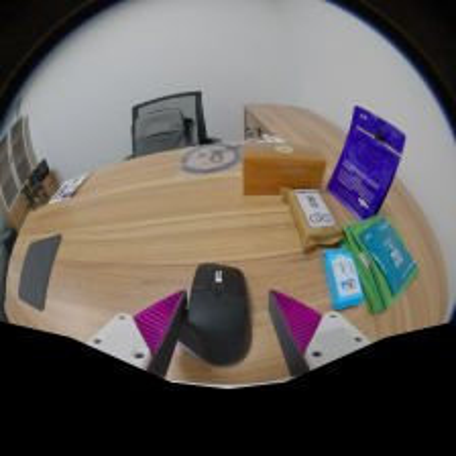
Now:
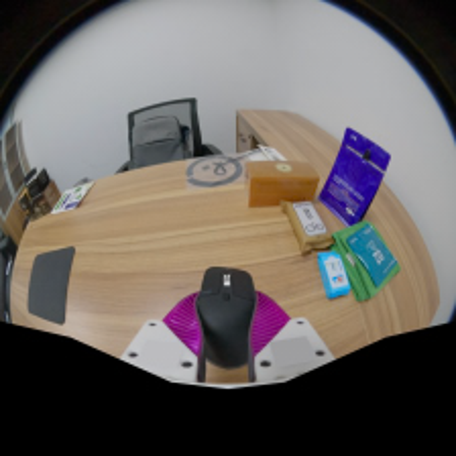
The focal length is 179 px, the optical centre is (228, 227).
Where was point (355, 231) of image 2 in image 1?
[369, 225]
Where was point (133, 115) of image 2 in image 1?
[137, 108]
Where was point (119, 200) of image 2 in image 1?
[109, 188]
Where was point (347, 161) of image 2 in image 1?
[357, 144]
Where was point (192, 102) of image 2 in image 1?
[197, 96]
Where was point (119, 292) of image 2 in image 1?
[91, 282]
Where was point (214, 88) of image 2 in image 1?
[222, 83]
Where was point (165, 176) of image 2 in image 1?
[159, 164]
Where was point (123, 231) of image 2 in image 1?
[106, 218]
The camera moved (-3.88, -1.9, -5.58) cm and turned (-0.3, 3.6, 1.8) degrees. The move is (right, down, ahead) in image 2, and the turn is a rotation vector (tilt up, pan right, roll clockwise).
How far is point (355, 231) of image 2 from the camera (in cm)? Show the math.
Same point in image 1: (369, 225)
Lens distortion: too large to triangulate
Depth ≈ 29.9 cm
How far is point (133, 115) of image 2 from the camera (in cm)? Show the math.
Same point in image 1: (137, 108)
Lens distortion: too large to triangulate
Depth ≈ 78.0 cm
